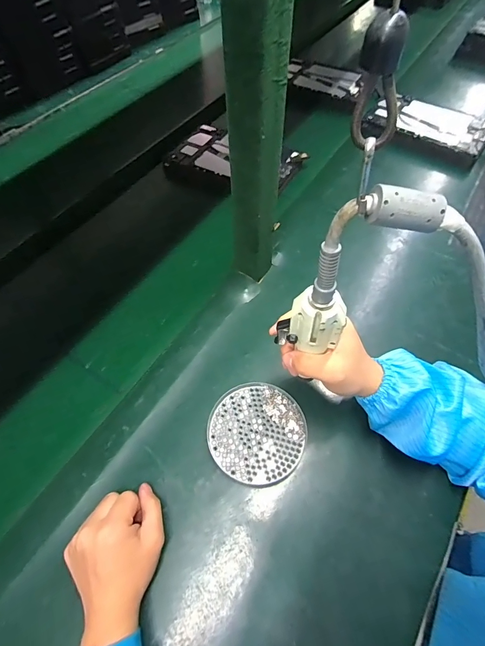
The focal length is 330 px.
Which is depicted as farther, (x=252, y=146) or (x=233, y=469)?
(x=233, y=469)

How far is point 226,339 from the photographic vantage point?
46.7cm

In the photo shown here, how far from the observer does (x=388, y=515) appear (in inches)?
13.98

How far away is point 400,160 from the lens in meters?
0.68

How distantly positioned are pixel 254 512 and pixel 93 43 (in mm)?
1127

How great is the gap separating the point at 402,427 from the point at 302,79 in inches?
33.40

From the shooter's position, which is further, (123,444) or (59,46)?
(59,46)

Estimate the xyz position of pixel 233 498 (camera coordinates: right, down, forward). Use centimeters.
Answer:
(-1.0, 19.0, 35.7)

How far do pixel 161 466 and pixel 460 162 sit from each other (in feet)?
2.51

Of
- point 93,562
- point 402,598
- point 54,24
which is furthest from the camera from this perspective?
point 54,24

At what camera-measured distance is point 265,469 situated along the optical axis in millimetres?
369

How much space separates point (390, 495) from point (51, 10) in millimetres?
1165

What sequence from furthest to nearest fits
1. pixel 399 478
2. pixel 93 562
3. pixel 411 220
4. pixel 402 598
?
pixel 399 478 > pixel 402 598 > pixel 93 562 > pixel 411 220

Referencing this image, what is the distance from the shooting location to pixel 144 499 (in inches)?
13.46

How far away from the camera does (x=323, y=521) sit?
353mm

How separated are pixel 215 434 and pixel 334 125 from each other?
0.71 meters

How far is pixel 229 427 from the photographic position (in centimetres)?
39.3

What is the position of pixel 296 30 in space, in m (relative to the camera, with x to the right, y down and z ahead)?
(0.278, -1.494, 1.687)

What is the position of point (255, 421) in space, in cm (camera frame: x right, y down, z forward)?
(1.5, 11.8, 39.8)

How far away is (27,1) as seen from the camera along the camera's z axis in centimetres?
72.6

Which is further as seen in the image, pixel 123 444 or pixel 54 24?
pixel 54 24

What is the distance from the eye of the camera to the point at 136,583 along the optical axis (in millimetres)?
295

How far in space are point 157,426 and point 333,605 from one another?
10.07 inches
